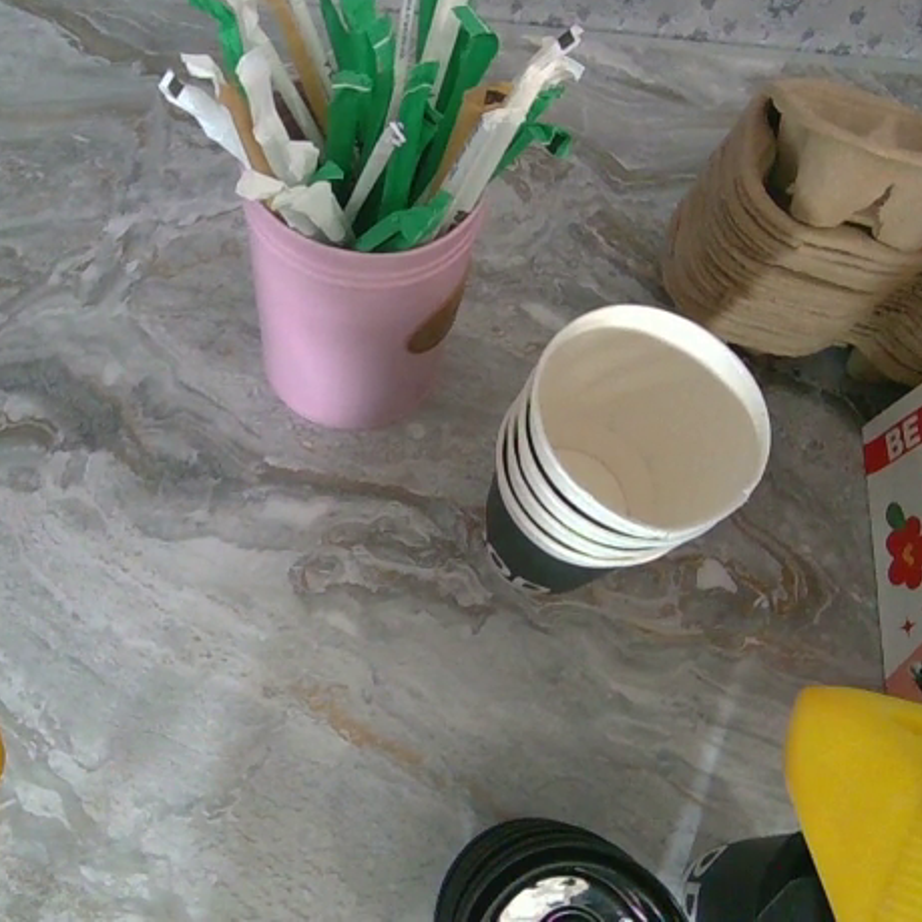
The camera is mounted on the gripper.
Prompt: I'm trying to figure out the layout here. Is the pink cup at (x=356, y=324) on the left or the right of the brown cup carrier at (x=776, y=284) in the photo?
Response: Left

Prompt: From the viewpoint of the camera, is the pink cup at (x=356, y=324) to the right or left of the white paper cup at (x=645, y=410)?
Response: Left

Prompt: Does forward motion of 100 mm put the gripper's fingertips on the near side of the point level with the white paper cup at (x=645, y=410)?
Response: Yes

